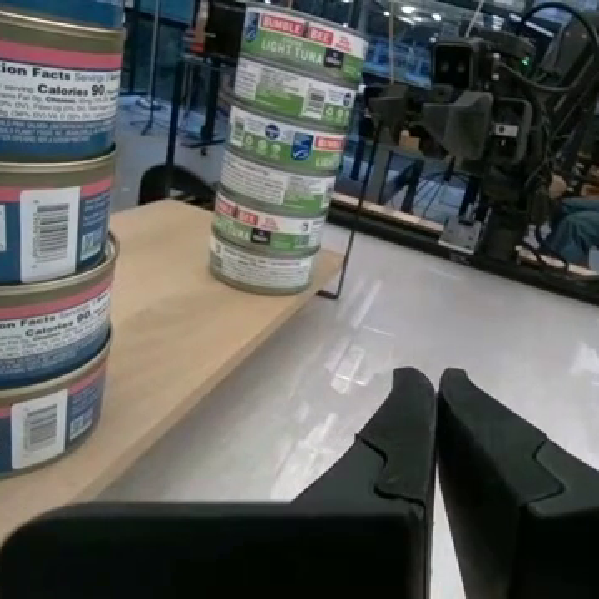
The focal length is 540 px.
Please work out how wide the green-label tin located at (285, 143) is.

3.0 cm.

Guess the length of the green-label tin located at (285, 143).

8.0 cm.

